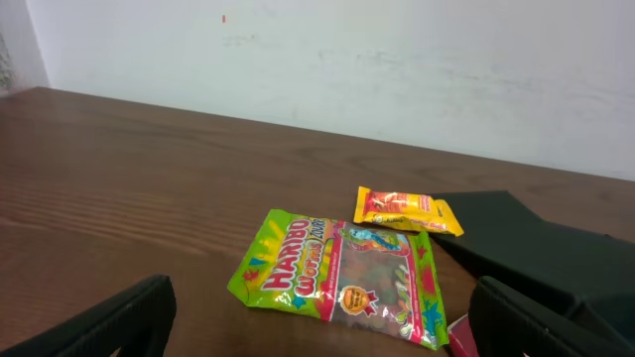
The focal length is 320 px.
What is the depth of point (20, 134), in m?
0.46
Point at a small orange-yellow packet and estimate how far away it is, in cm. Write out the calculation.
Pixel: (400, 211)
Endpoints: (357, 205), (454, 217)
Apparent size = √((454 − 357)² + (217 − 205)²) = 98 px
True size ≈ 12.0 cm
Distance = focal length × true size ÷ apparent size = 320 × 12.0 ÷ 98 = 39.2 cm
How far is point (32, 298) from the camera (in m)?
0.25
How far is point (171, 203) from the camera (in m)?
0.38
